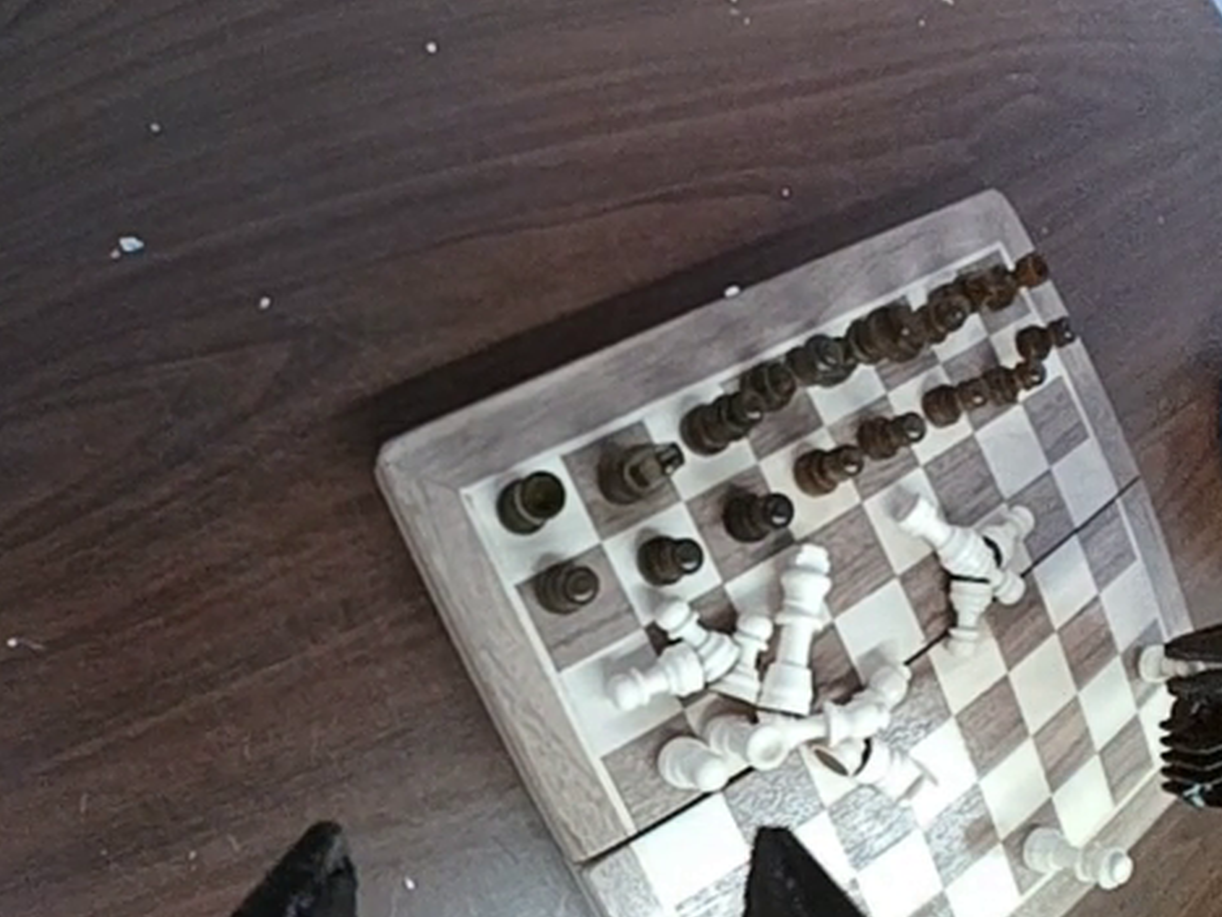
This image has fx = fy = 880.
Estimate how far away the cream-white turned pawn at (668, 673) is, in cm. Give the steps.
Real size ≈ 2.9 cm
Opposite edges: (609, 694), (700, 663)
Apparent size = √((700 - 609)² + (694 - 663)²) = 96 px
Depth = focal length × real size / apparent size = 880 × 2.9 / 96 = 26.6 cm
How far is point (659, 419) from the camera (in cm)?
28.4
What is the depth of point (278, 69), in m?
0.31
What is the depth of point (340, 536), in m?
0.28
